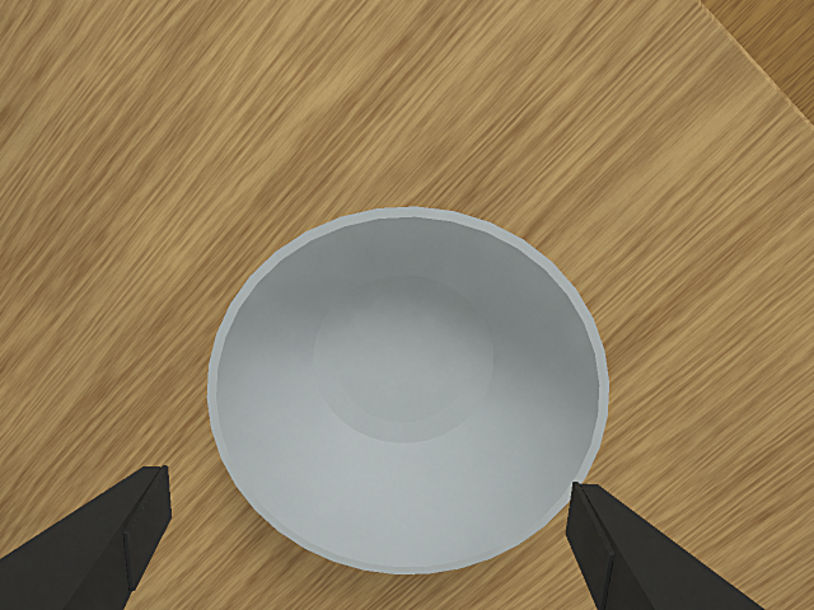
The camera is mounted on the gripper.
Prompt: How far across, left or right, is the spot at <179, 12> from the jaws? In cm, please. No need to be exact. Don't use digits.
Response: Seven centimetres to the left.

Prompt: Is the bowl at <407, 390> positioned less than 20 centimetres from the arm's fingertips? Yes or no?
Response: Yes.

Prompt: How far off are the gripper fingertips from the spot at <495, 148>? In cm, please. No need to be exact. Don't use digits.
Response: Thirteen centimetres.

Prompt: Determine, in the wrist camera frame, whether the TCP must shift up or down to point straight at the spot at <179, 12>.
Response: Up.

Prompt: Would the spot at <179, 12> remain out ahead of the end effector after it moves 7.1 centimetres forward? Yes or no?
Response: Yes.

